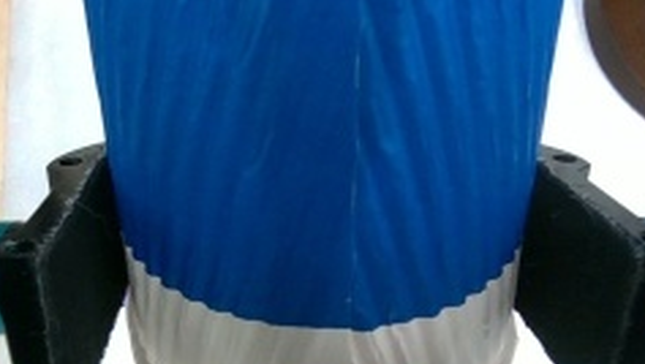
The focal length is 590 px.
Distance of pixel [6, 36] from the lens? 0.198 metres
camera to pixel [483, 205] distance pls 0.079 metres
I want to know how far pixel [58, 335] is from the camera. 0.073 metres
